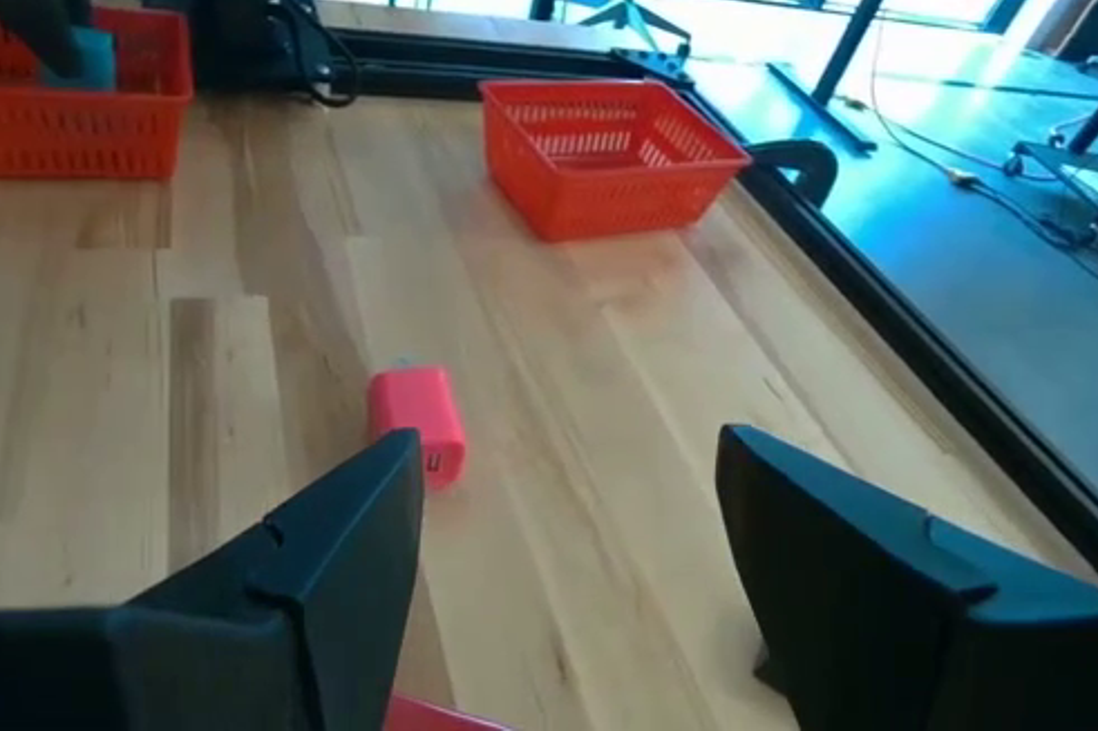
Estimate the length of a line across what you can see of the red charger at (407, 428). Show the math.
Actual size ≈ 3.7 cm
Edges: (370, 428), (461, 428)
Size in the image = 461 - 370 = 91 px
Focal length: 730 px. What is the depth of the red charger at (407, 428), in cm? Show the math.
Distance = focal length · actual size / size in the image = 730 · 3.7 / 91 = 29.7 cm
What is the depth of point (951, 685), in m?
0.059
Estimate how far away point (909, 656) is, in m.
0.064
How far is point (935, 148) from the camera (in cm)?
303.1
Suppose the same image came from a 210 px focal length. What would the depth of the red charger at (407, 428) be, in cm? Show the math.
Distance = focal length · actual size / size in the image = 210 · 3.7 / 91 = 8.5 cm
